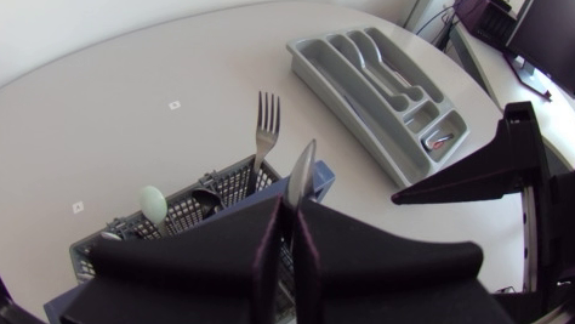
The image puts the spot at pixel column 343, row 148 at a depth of 18.1 inches.
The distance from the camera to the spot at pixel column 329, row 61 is 20.8 inches.
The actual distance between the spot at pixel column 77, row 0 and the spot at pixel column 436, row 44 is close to 60.4 inches.
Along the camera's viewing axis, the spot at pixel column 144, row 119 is 16.0 inches out.
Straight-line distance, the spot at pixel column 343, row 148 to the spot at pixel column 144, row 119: 13.3 inches.
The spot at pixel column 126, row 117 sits 15.8 inches from the camera.
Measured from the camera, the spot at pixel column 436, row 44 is 48.0 inches away.
